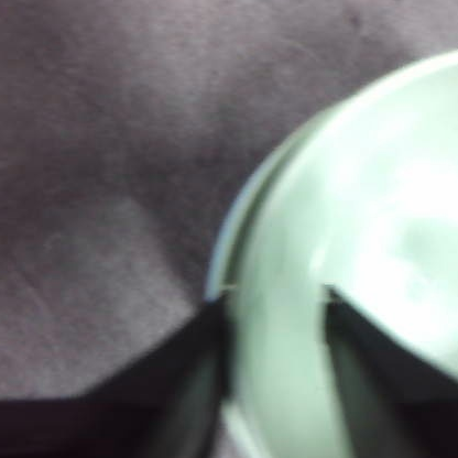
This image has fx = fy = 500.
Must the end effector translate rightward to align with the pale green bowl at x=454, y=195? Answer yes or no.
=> yes
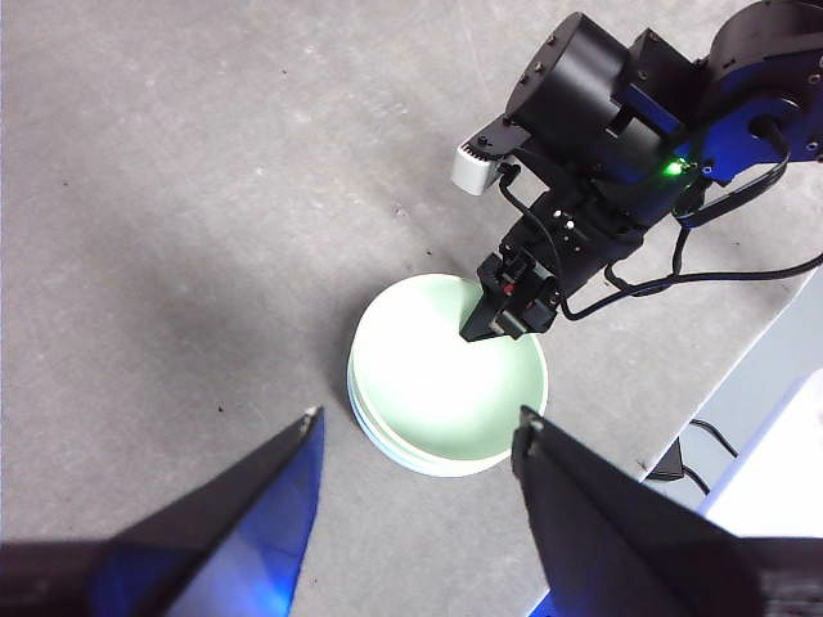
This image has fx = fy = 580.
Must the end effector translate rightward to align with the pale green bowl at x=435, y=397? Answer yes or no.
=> yes
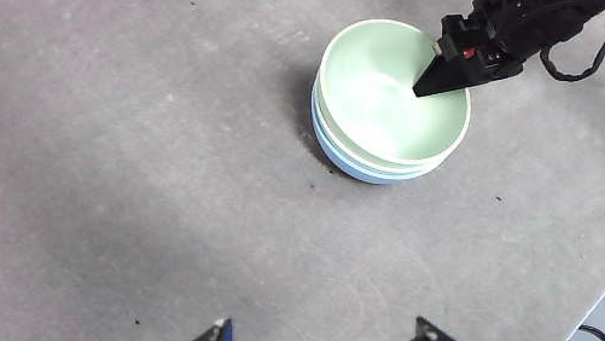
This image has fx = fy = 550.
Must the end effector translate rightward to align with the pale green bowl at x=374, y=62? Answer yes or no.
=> yes
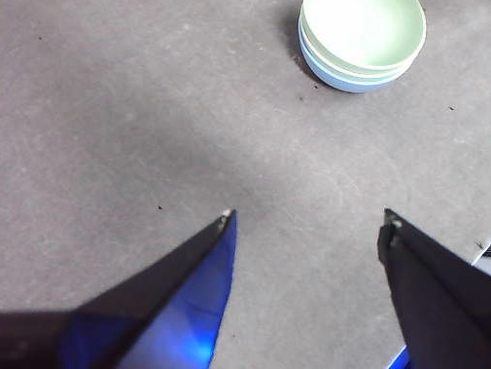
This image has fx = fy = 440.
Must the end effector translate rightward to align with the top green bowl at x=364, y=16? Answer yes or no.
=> yes
